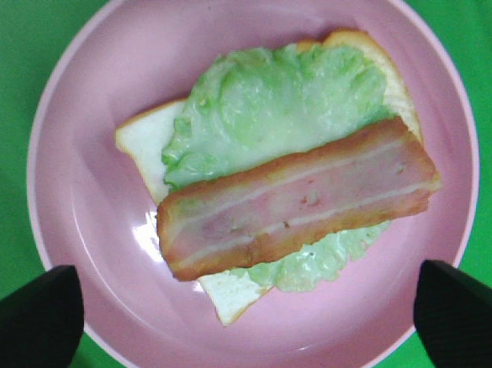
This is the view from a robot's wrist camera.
<question>How far does the reddish bacon strip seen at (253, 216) sit to either side of the jaws, in cm?</question>
<answer>Right by 0.3 cm.</answer>
<question>How far does the arm still need to advance before the fingertips are even with the reddish bacon strip, in cm?</question>
<answer>7.2 cm.</answer>
